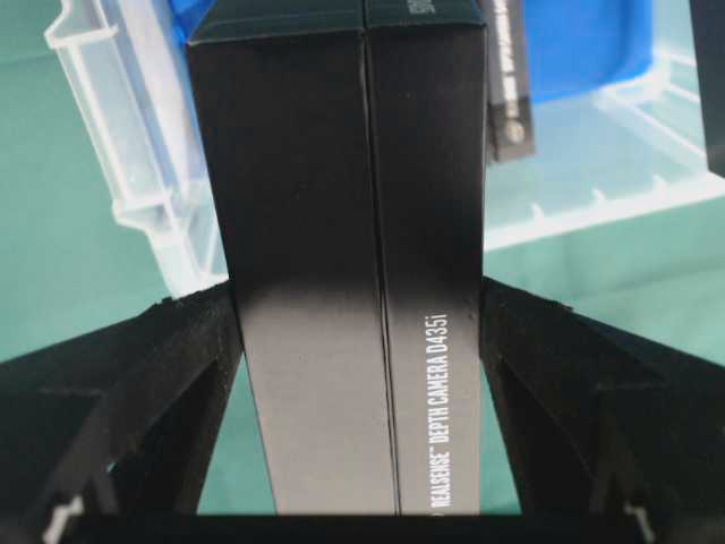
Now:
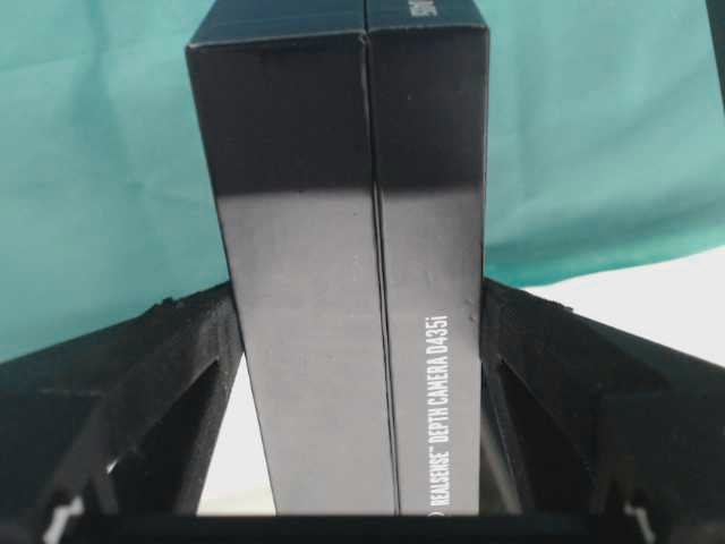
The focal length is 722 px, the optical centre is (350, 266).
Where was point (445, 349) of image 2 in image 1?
moved
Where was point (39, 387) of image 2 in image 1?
on the gripper
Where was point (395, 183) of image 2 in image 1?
moved
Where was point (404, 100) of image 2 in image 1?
moved
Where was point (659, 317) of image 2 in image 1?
out of view
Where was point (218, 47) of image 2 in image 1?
moved
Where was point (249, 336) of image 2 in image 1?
moved
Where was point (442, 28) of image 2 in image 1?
moved
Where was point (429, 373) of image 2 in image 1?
moved
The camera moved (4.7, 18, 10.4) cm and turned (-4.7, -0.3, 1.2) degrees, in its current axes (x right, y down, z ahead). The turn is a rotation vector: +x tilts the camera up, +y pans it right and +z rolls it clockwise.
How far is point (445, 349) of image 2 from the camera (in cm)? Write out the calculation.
In image 1: it moved, so can't triangulate
Estimated depth ≈ 16.4 cm
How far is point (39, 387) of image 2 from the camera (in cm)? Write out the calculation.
In image 1: it moves with the camera, so can't triangulate
Estimated depth ≈ 9.9 cm
